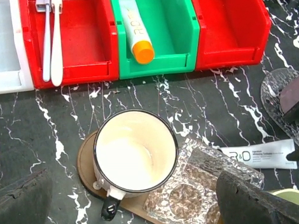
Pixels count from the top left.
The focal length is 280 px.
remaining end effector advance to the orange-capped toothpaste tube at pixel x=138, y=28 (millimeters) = 295
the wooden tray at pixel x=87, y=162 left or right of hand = left
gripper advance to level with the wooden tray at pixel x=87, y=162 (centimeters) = 13
